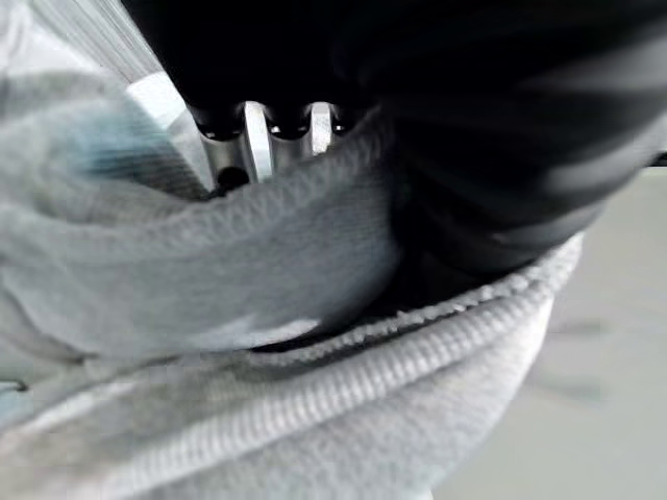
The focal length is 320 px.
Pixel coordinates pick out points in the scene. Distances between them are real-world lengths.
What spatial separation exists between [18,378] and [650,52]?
5.88 inches

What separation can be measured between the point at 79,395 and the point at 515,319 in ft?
0.359

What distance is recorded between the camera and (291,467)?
0.075 m

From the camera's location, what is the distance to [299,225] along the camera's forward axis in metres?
0.069

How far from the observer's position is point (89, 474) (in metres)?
0.078

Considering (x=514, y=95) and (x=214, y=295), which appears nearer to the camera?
(x=514, y=95)

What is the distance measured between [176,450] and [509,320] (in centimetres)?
8.0

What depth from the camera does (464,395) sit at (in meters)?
0.075

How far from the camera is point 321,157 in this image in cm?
6.9

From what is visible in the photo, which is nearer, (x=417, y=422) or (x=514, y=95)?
(x=514, y=95)

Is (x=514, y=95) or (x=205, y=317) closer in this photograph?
(x=514, y=95)

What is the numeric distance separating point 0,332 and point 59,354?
16mm

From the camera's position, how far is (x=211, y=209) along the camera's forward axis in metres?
0.065

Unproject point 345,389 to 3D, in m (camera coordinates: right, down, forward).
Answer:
(0.001, 0.026, 0.072)

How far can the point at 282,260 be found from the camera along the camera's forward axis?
7.2cm

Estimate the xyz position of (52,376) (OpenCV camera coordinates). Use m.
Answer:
(-0.078, 0.029, 0.088)

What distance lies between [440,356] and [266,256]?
0.141 feet

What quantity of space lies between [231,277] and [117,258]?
0.024 meters

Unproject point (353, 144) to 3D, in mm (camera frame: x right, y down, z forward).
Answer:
(3, -26, 69)

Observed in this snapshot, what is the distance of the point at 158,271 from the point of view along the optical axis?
7.0 cm

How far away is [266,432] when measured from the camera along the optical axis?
0.241ft
